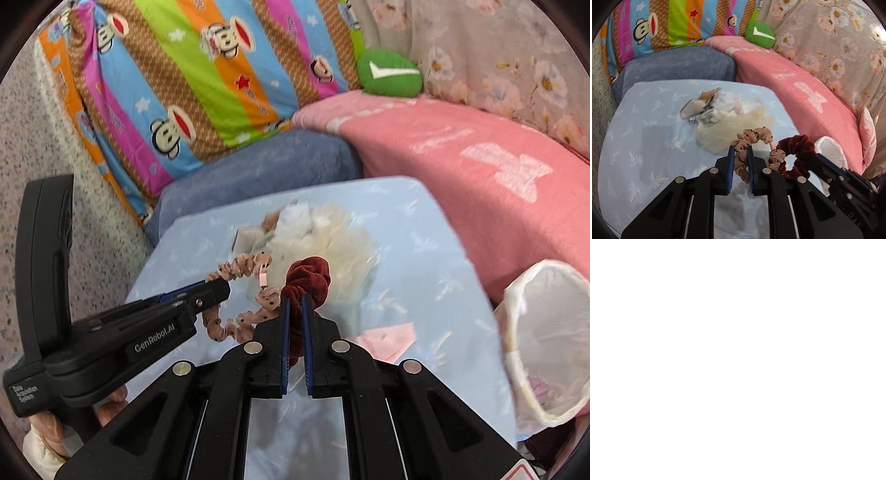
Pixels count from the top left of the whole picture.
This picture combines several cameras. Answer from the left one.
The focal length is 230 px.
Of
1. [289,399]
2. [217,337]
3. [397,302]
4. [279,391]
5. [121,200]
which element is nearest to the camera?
[279,391]

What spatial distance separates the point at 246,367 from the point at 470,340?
25.9cm

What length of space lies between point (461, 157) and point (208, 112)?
0.892m

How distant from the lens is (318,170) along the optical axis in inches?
28.50

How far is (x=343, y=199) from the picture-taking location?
0.446 m

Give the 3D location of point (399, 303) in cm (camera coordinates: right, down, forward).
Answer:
(12.9, 6.8, 26.1)

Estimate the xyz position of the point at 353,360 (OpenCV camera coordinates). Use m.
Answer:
(0.020, 0.039, 0.072)

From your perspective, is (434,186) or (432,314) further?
(434,186)

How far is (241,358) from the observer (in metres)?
0.072

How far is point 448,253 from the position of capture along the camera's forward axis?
28.8cm

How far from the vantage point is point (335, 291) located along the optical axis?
25.5 centimetres

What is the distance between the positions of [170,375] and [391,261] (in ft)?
1.010

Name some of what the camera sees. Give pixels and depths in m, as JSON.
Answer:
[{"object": "dark red velvet scrunchie", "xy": [308, 277], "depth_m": 0.140}, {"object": "pink blanket", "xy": [480, 166], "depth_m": 0.336}]

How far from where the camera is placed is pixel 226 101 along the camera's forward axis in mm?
768

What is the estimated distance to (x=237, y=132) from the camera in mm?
886

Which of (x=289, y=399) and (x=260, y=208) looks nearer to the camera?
(x=289, y=399)

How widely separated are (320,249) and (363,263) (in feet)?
0.185

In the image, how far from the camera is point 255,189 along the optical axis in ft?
2.206
